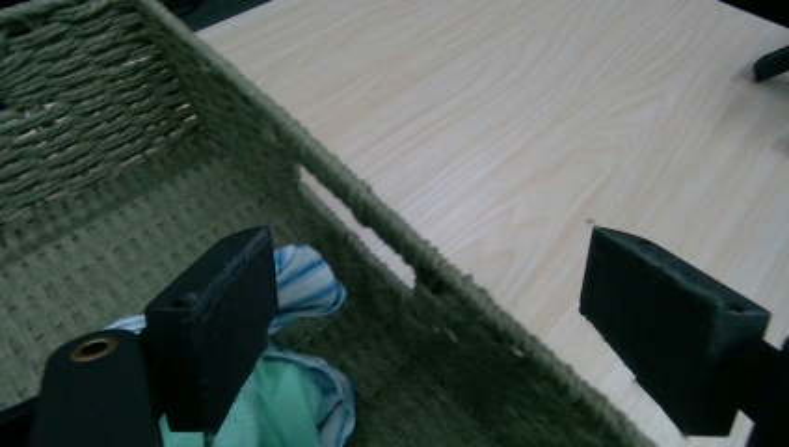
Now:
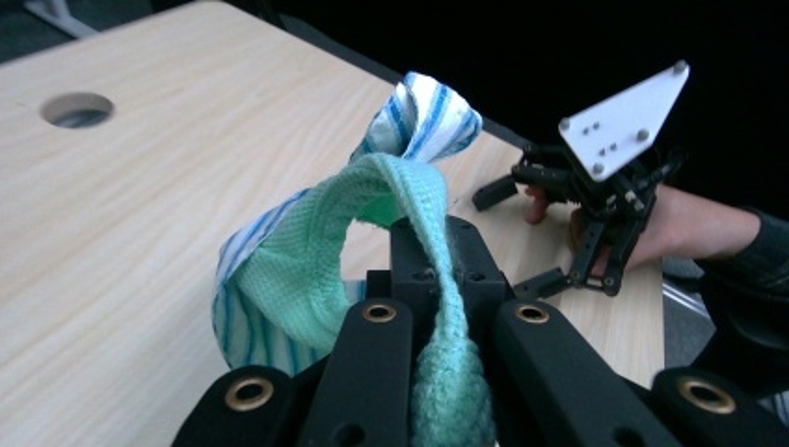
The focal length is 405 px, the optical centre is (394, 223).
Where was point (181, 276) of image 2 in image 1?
[505, 91]
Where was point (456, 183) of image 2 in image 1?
[731, 58]
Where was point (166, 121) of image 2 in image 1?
out of view
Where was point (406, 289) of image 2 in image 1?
on the gripper
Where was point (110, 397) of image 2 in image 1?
[475, 146]
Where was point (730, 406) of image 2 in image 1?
on the gripper
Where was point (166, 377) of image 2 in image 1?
[506, 143]
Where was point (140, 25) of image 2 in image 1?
out of view
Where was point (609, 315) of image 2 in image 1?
out of view
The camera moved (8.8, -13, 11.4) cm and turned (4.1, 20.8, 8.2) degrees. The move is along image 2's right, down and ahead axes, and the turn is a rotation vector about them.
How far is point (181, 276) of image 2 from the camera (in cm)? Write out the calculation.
Same point in image 1: (505, 91)
Lens distortion: small
With the camera's turn undone = (505, 91) rotated by (-4.1, -20.8, -8.2) degrees = (338, 122)
Disparity in x = 338 - 181 = 157 px
Pixels from centre = 338 - 394 = -56 px
Depth = (focal length * move right - pixels from centre * move ahead) / disparity = (405 * 8.8 - (-56) * 11.4) / 157 = (3564 - (-638.4)) / 157 = 4202.4 / 157 = 26.8 cm
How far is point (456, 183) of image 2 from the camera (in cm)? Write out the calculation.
Same point in image 1: (731, 58)
Lens distortion: small
With the camera's turn undone = (731, 58) rotated by (-4.1, -20.8, -8.2) degrees = (510, 89)
Disparity in y = 89 - 183 = -94 px
Pixels from centre = 89 - 223 = -134 px
Depth = (focal length * move down - pixels from centre * move ahead) / disparity = (405 * (-13) - (-134) * 11.4) / (-94) = (-5265 - (-1527.6)) / (-94) = -3737.4 / (-94) = 39.8 cm
